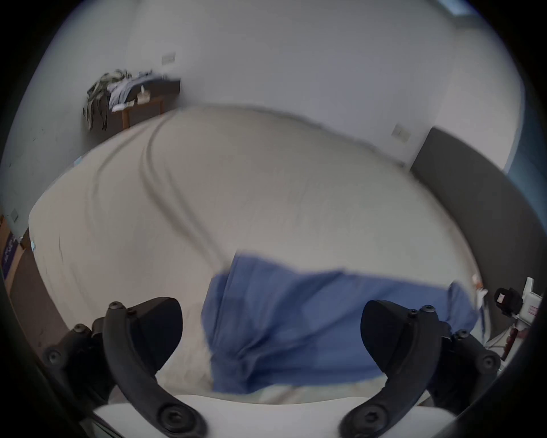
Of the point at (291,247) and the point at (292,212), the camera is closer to the point at (291,247).
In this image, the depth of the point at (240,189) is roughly 35 centimeters.
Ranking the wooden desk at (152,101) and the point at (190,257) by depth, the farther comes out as the wooden desk at (152,101).
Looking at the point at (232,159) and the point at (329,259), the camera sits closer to the point at (329,259).
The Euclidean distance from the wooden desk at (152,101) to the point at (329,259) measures 130 centimeters.
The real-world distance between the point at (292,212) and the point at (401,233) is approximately 35 centimeters.
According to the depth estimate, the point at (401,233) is 38 centimeters from the camera.
